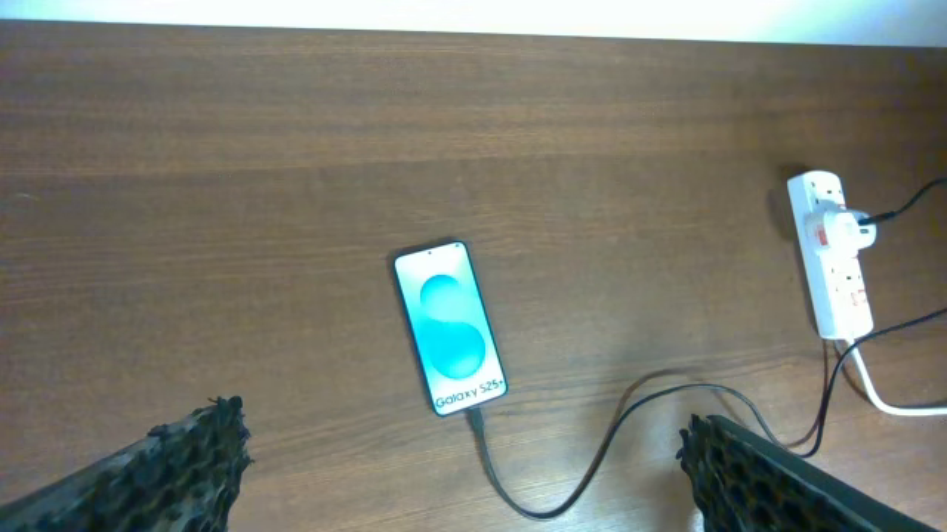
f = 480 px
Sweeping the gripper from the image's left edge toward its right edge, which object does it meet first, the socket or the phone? the phone
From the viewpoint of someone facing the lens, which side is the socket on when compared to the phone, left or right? left
